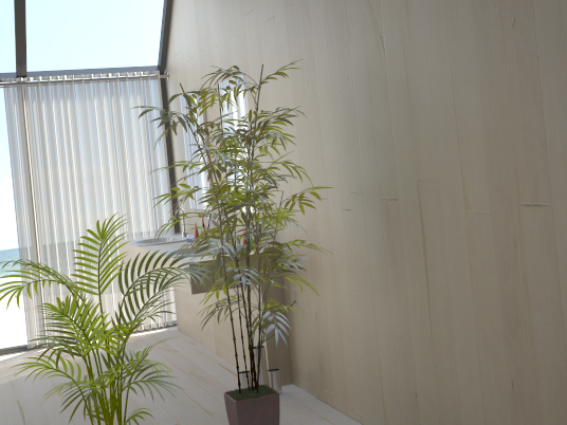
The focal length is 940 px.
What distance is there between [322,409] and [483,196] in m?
2.04

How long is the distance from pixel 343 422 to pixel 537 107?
2276mm

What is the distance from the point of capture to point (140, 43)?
57.6ft

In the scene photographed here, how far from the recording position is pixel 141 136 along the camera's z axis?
7.68 m

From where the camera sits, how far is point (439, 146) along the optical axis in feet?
11.5

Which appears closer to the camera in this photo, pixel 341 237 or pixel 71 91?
pixel 341 237

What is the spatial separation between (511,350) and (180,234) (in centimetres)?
470

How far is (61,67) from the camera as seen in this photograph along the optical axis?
17.4m

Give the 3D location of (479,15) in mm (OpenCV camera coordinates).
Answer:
(668, -673, 3115)

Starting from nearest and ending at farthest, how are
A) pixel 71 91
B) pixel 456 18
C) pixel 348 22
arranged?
1. pixel 456 18
2. pixel 348 22
3. pixel 71 91

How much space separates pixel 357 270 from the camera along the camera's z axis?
440cm

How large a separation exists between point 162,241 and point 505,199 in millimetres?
4486

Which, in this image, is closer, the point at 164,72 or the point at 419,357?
the point at 419,357

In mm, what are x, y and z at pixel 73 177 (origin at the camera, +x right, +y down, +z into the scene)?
(-1624, -284, 7509)

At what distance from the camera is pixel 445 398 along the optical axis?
12.1 ft

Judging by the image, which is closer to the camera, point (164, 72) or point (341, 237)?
point (341, 237)

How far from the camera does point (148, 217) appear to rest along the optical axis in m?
7.72

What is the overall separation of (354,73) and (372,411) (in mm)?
1573

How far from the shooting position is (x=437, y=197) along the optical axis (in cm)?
356

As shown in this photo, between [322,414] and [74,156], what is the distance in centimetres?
363

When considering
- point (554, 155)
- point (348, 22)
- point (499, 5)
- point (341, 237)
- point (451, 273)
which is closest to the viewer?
point (554, 155)

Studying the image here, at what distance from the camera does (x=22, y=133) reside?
24.3 feet

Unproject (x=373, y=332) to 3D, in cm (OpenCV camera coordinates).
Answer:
(41, 55, 430)
